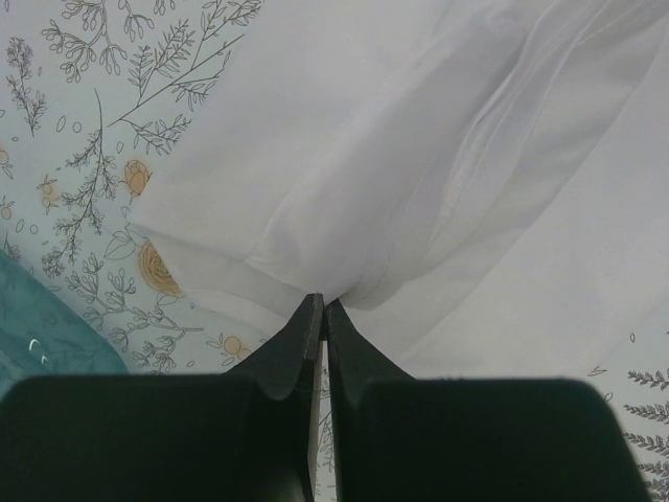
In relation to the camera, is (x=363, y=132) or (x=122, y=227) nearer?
(x=363, y=132)

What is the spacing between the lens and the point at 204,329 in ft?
0.861

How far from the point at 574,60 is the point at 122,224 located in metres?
0.259

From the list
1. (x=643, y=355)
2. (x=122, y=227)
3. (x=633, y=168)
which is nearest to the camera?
(x=633, y=168)

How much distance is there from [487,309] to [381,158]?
0.325ft

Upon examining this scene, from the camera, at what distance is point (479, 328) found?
224 mm

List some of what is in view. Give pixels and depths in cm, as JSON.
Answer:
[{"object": "cloth", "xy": [397, 178], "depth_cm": 20.8}]

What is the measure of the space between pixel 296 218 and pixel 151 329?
0.132 m

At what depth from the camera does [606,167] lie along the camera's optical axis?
192mm

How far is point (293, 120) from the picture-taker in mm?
217

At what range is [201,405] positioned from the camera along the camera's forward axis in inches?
1.28

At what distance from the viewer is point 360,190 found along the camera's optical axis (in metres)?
0.213

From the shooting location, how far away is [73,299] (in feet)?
0.914

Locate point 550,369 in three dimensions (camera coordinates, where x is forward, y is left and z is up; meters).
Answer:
(0.222, -0.123, -0.063)

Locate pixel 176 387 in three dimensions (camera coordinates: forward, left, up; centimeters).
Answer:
(3.4, 1.2, -1.1)

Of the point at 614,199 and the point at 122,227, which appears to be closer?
the point at 614,199

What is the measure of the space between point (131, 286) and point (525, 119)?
247 millimetres

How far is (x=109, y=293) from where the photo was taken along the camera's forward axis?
27.1 cm
